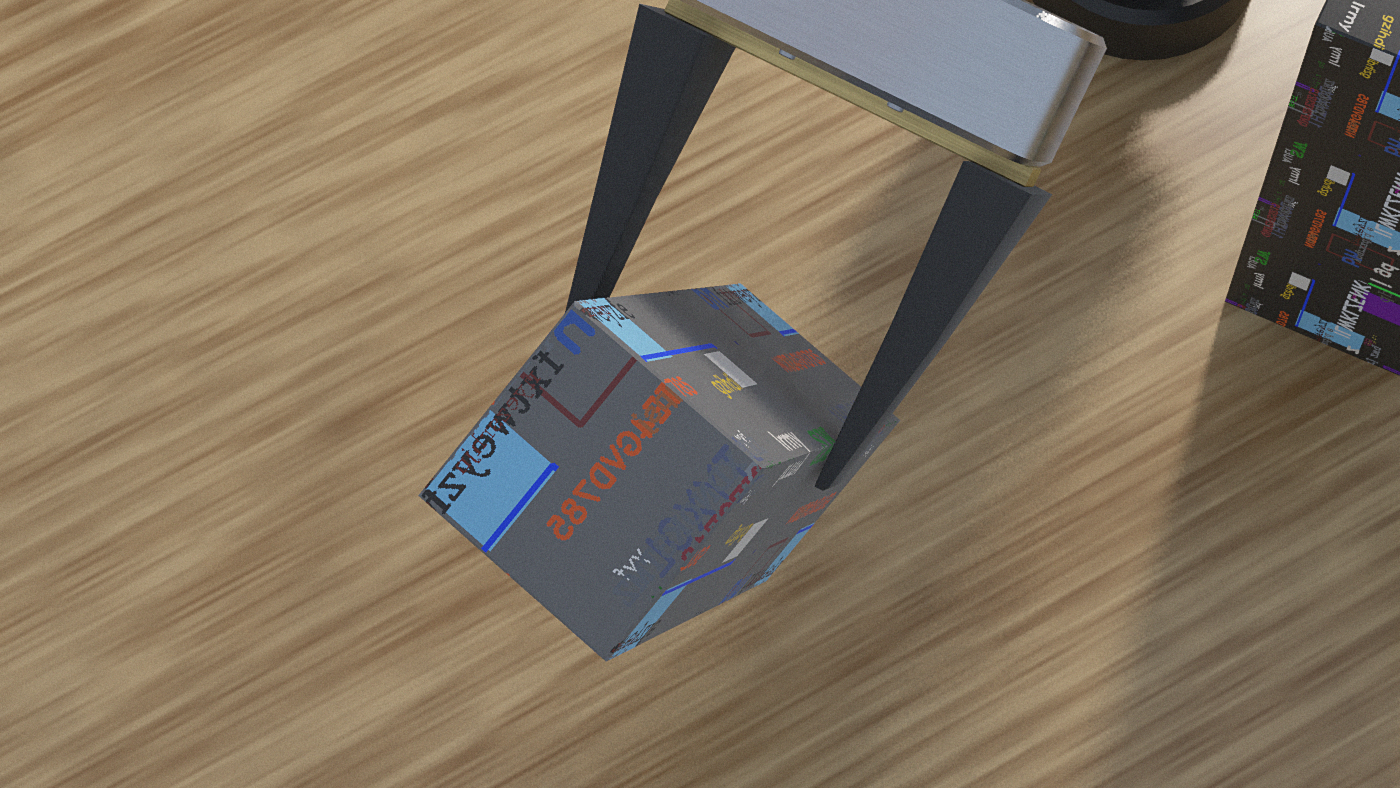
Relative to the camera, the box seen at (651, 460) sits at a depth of 91.9 centimetres.
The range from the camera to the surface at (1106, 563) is 124.9 centimetres.
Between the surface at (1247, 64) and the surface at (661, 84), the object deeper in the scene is the surface at (1247, 64).
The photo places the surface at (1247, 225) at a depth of 130.0 centimetres.
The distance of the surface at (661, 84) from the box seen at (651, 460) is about 13.1 centimetres.
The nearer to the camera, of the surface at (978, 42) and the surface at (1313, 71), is the surface at (978, 42).
